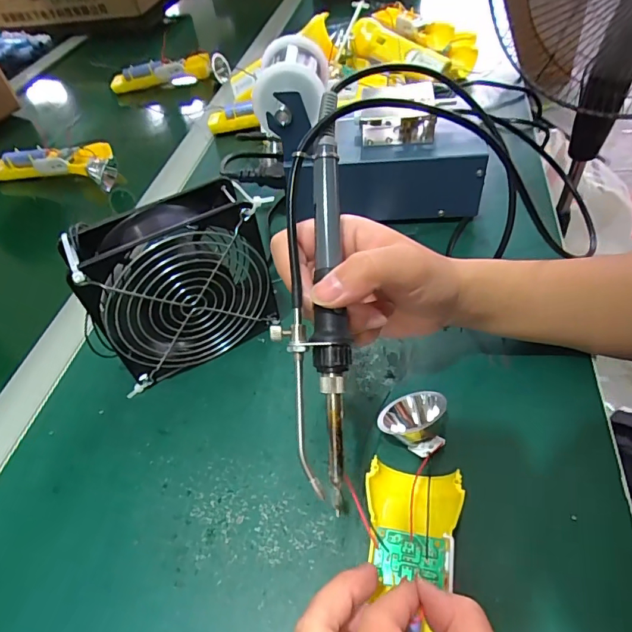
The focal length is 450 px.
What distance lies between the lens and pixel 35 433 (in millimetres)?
331

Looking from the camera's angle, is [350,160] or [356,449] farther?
[350,160]

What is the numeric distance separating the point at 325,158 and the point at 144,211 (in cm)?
13.2

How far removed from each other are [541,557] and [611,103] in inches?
24.25

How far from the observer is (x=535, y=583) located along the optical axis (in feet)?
0.80

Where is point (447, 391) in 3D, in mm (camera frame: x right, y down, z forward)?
(93, 53, 321)

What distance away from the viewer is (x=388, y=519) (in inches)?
10.24

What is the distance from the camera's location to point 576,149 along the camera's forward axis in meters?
0.74

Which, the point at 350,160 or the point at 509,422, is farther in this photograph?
the point at 350,160

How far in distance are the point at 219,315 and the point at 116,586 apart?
0.18 metres

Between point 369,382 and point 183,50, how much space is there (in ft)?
3.62

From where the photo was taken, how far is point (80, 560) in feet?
0.89

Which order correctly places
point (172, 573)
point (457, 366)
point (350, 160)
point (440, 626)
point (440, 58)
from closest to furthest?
point (440, 626), point (172, 573), point (457, 366), point (350, 160), point (440, 58)

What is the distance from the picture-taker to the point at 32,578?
10.50 inches

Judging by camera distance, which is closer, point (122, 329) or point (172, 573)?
point (172, 573)

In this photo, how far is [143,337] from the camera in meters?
0.31

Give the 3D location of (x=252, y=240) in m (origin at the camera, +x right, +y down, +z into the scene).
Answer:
(-0.043, -0.051, 0.309)

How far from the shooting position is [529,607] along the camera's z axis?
23.6 centimetres

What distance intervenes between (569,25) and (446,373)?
0.49 metres

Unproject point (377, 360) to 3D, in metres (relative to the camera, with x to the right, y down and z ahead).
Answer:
(0.047, 0.034, 0.344)

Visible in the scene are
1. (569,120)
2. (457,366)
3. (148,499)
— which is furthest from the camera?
(569,120)

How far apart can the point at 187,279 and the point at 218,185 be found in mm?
69

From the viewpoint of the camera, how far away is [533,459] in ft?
0.93
